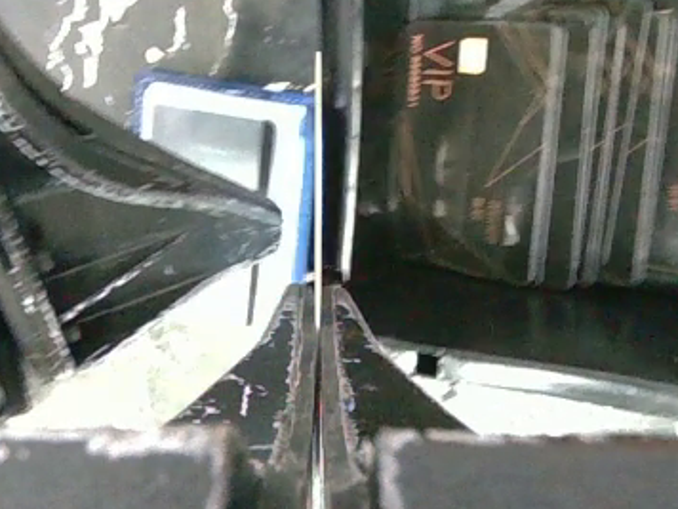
> Compute the depth of pixel [59, 407] in camera coordinates. Reply in plain English.
Pixel [59, 407] has a depth from the camera of 36.4 centimeters.
> From where the camera stands, is pixel [598, 23] or pixel [351, 433] closer? Reply in plain English.
Measured from the camera, the closer of pixel [598, 23] and pixel [351, 433] is pixel [351, 433].
> Range to pixel [517, 77]? Reply in plain English.
Looking through the camera, pixel [517, 77] is about 23.9 centimeters away.
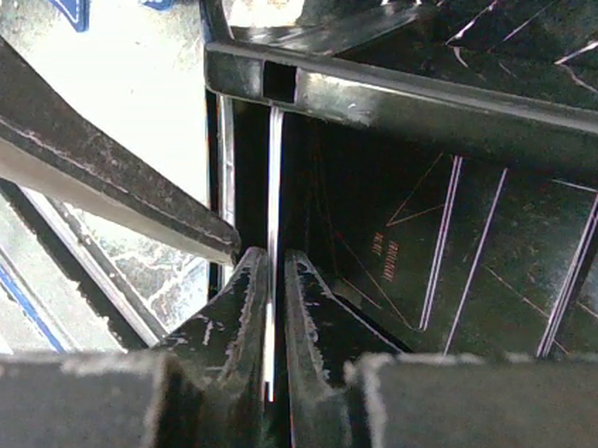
> Compute the depth of pixel [86, 253] in camera coordinates. Reply in plain English.
Pixel [86, 253] has a depth from the camera of 29.9 centimeters.
> From where the camera stands, is pixel [61, 137] or pixel [38, 51] closer? Reply in plain English.
Measured from the camera, the closer of pixel [61, 137] and pixel [38, 51] is pixel [61, 137].
> Range to pixel [235, 192]? Reply in plain English.
Looking through the camera, pixel [235, 192] is about 12.8 centimeters away.
